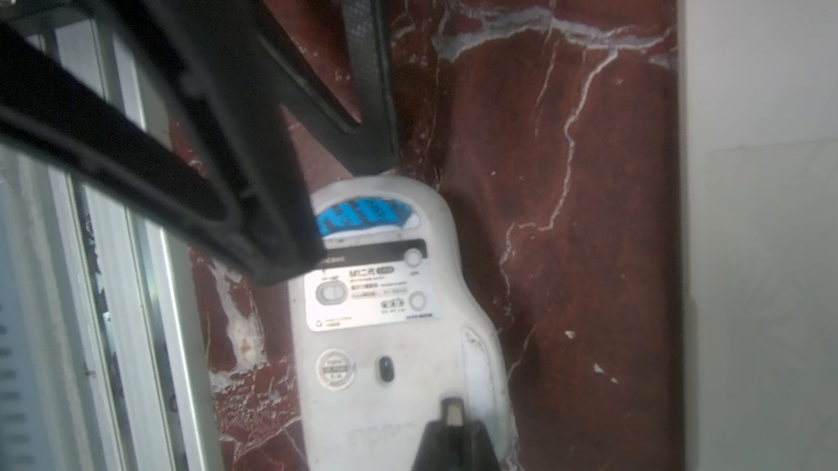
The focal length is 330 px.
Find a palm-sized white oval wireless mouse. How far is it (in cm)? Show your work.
Location: (396, 340)
Edge pixels: (297, 369), (498, 343)
Size in pixels = √((498 - 297)² + (369 - 343)²) = 203 px
True size ≈ 6.1 cm
Distance = focal length × true size / size in pixels = 330 × 6.1 / 203 = 9.9 cm
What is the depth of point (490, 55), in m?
0.116
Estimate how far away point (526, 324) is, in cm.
12.3
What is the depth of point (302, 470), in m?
0.148
